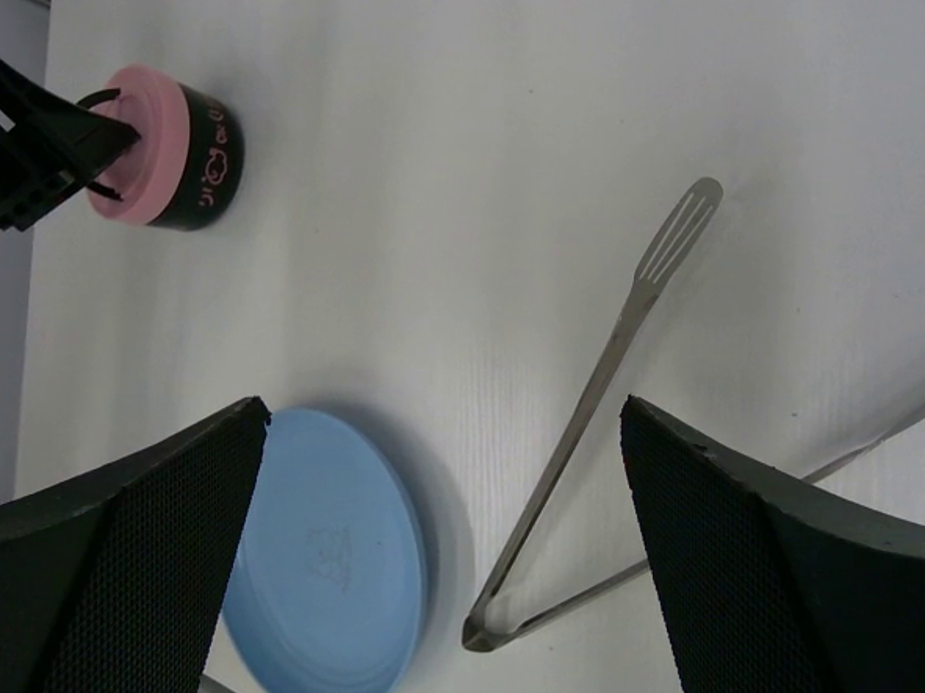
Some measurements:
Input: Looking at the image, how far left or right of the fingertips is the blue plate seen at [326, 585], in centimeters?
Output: 8.3 centimeters to the left
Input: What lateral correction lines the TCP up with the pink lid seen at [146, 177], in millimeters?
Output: 221 millimeters to the left
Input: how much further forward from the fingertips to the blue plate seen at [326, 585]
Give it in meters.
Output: 0.051 meters
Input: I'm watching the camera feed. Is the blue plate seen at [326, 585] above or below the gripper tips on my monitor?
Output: below
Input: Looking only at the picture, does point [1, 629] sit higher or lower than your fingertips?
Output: lower
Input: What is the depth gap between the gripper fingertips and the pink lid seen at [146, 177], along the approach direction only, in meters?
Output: 0.290 meters
